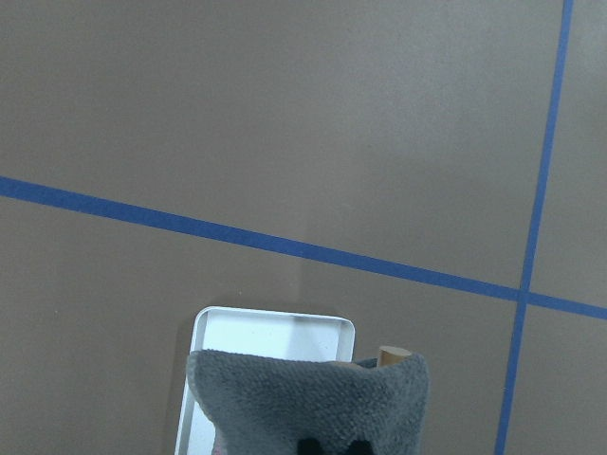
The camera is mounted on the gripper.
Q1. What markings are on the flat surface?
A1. It has straight blue lines that cross each other.

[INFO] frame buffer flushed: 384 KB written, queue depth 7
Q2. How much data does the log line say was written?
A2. The log line says 384 KB was written.

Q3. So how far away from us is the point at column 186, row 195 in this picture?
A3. About 0.266 metres

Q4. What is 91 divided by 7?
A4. 91 divided by 7 is 13.

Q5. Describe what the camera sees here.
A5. A grey-brown surface is crossed by two blue lines that meet toward the right. Near the bottom there is a shallow white tray, partly covered by a dark grey cloth. A small tan object pokes out from behind the cloth.

